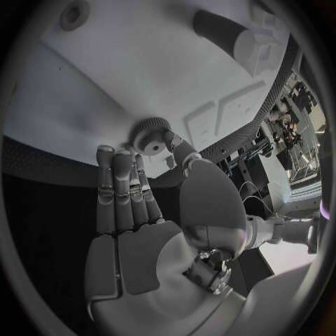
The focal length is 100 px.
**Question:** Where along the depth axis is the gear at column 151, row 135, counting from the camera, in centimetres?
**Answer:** Around 12.4 cm.

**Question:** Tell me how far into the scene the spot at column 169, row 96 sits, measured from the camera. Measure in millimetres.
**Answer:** About 91 mm from the camera.

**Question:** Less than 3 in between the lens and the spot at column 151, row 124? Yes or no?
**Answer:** no

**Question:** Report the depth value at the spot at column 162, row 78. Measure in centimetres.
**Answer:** Maybe 6.6 cm.

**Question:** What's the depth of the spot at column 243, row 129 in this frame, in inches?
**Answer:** About 10.4 in from the camera.

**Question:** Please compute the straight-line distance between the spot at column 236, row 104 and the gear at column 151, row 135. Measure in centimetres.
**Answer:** Roughly 15.6 cm in a straight line.

